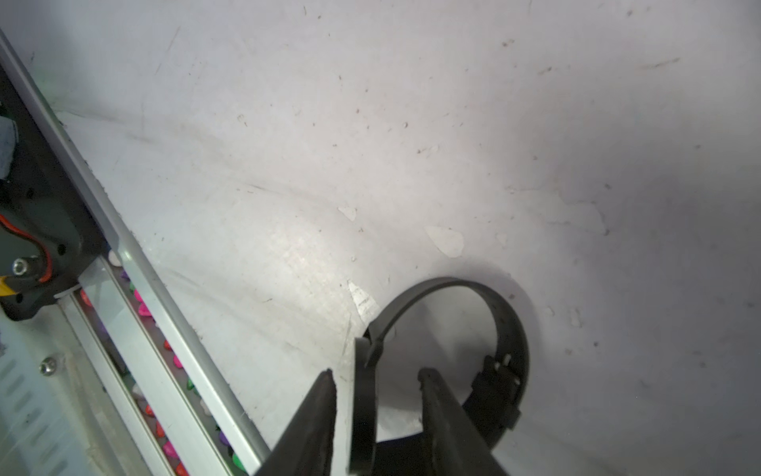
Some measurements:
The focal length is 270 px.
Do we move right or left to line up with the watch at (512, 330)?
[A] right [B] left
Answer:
A
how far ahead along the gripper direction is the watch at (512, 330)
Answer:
1.7 cm
